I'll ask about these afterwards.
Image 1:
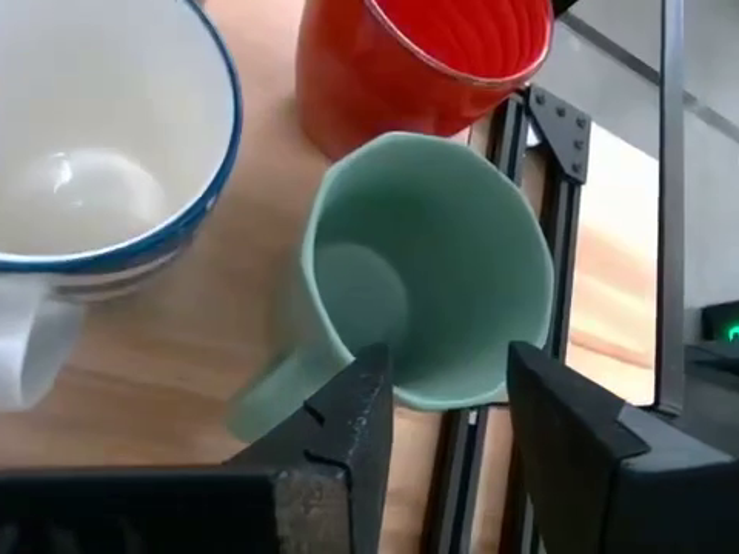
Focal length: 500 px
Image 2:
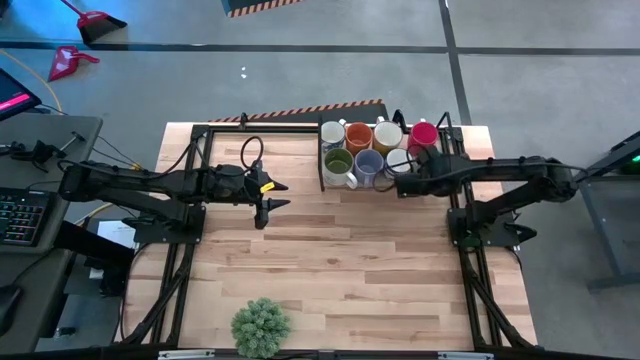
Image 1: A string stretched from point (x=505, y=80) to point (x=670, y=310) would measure 9 cm.
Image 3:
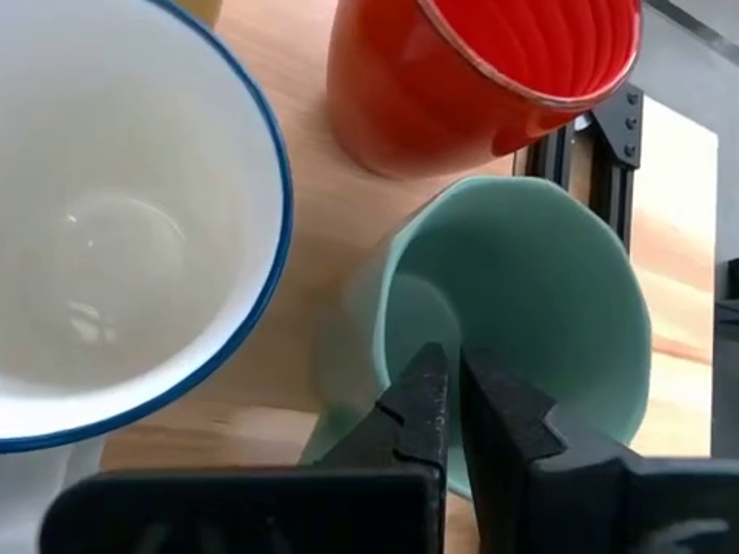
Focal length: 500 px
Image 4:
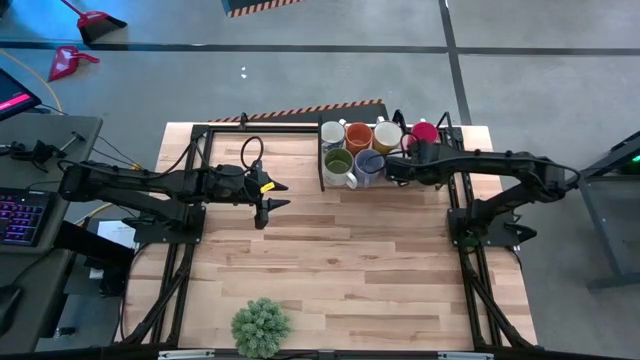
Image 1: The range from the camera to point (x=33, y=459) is 22 cm.
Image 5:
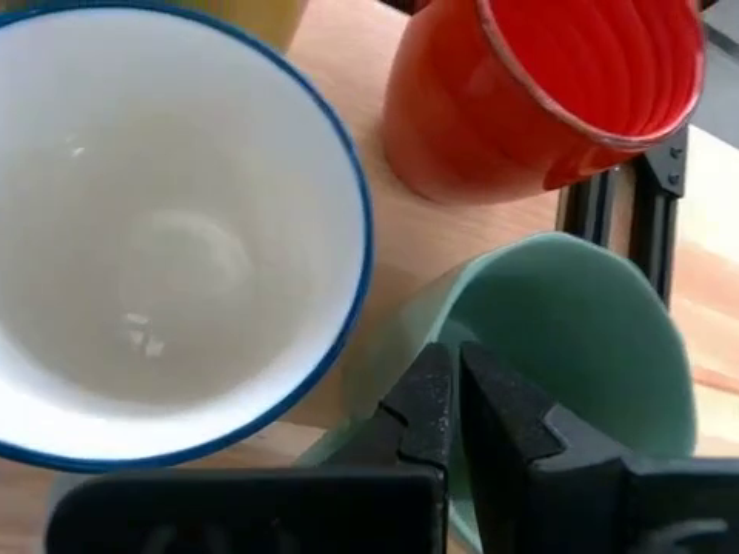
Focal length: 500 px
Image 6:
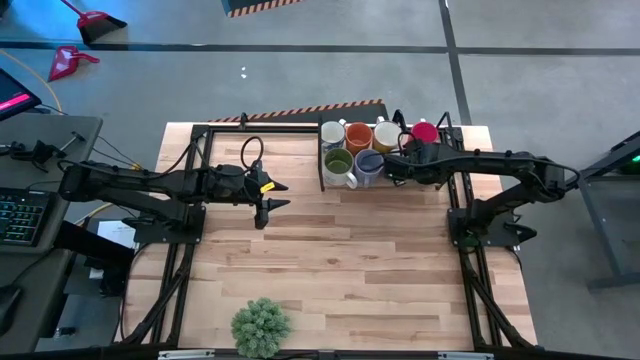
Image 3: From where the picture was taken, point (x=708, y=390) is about 35 cm away.
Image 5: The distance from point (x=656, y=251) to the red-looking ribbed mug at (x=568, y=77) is 16 cm.
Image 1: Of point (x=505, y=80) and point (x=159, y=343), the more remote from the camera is point (x=159, y=343).
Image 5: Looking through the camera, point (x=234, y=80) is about 11 cm away.
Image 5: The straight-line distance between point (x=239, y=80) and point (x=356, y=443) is 8 cm.
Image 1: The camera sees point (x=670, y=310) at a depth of 14 cm.
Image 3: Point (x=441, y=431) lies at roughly 7 cm from the camera.
